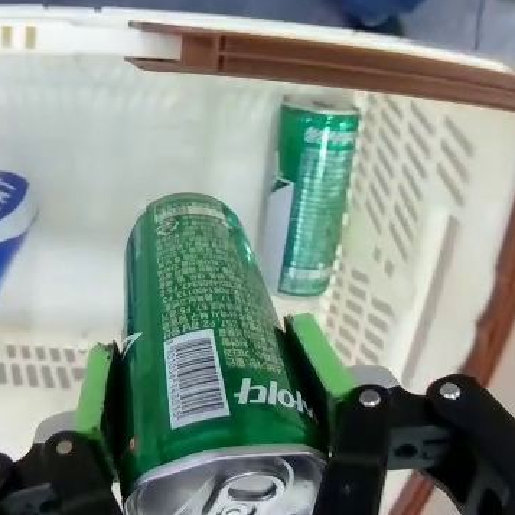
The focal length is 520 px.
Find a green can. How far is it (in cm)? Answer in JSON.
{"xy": [316, 144], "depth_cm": 31.7}
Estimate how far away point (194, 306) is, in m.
0.131
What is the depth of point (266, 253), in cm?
36.0
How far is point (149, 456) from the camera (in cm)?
9.8
